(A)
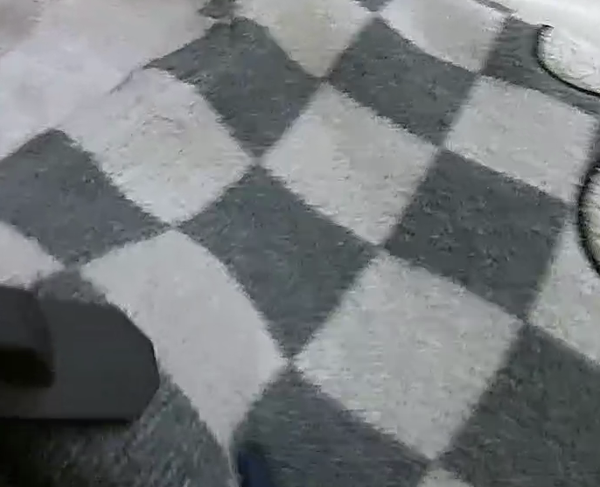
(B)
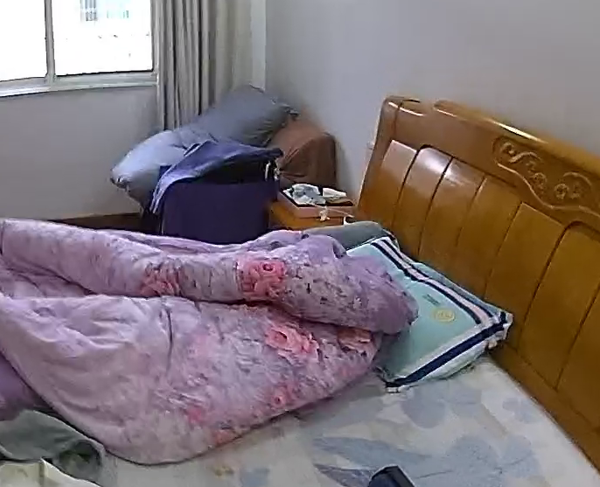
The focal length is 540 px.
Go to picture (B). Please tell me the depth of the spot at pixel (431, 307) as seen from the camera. The depth is 54.3 inches.
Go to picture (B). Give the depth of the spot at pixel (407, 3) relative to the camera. I'd say 74.2 inches.
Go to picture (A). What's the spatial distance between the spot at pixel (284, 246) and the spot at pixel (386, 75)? 3.2 inches
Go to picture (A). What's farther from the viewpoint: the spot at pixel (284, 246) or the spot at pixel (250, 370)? Farther: the spot at pixel (284, 246)
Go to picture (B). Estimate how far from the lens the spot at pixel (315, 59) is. Approximately 105.4 inches.
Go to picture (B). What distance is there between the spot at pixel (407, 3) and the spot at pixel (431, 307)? It's about 46.2 inches.
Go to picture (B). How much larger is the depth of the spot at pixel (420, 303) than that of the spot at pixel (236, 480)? Approximately 19.9 inches.
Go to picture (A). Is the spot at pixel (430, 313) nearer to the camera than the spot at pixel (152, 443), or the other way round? Closer: the spot at pixel (152, 443)
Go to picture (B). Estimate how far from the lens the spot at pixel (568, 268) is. The spot at pixel (568, 268) sits about 45.8 inches away.
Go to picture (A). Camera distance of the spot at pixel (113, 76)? I'd say 8.7 inches.
